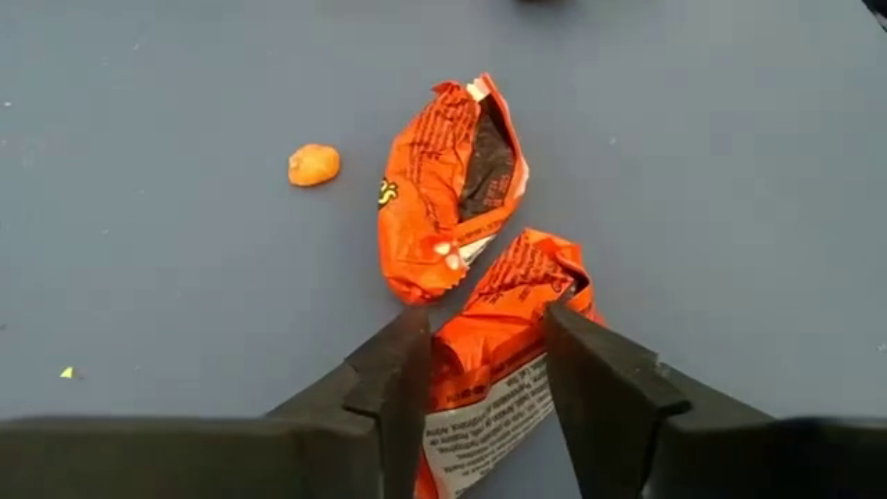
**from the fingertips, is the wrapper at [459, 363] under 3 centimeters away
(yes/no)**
yes

